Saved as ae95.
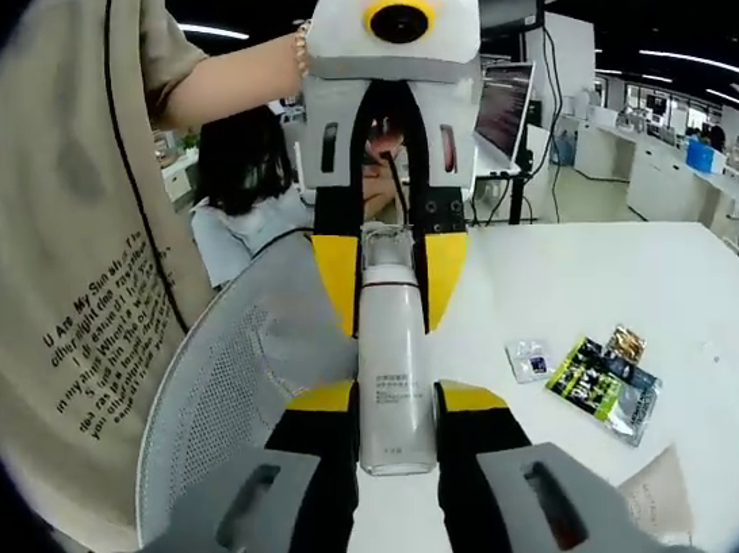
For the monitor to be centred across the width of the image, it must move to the left.
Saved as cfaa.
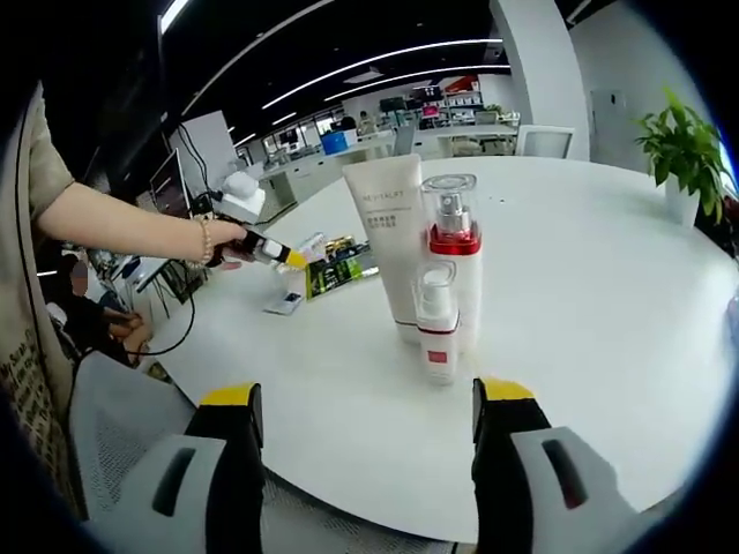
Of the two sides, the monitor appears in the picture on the left.
